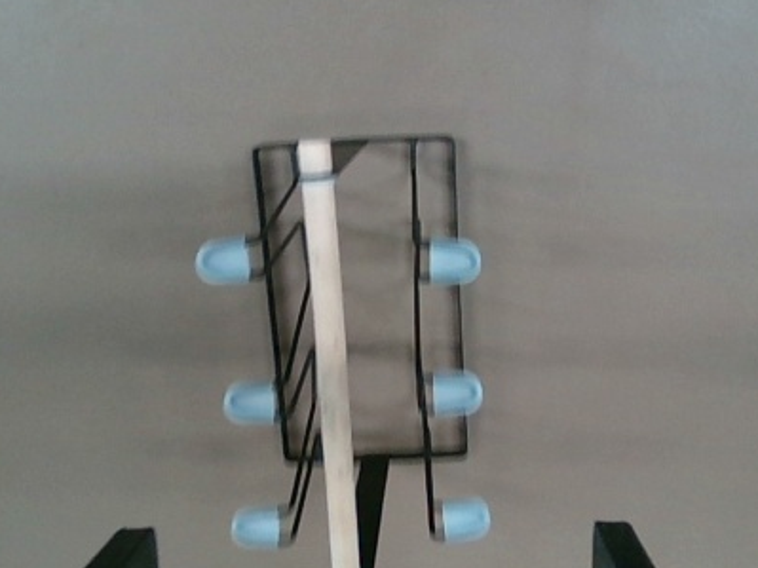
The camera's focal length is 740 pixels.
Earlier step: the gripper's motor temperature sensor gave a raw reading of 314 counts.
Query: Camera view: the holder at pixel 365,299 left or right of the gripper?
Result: Left.
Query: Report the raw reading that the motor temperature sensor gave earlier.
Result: The motor temperature sensor gave a raw reading of 314 counts.
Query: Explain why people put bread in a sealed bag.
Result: A sealed bag keeps bread from drying out and going stale too quickly.
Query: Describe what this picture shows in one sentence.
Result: A black wire rack with six light-blue-tipped prongs and a pale wooden strip running along it is seen against a plain grey surface, with two dark gripper tips at the bottom edge.
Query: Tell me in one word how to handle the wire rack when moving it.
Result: Carefully
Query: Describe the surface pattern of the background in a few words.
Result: Plain grey with soft shadows
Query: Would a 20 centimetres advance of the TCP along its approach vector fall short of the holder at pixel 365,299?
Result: Yep.
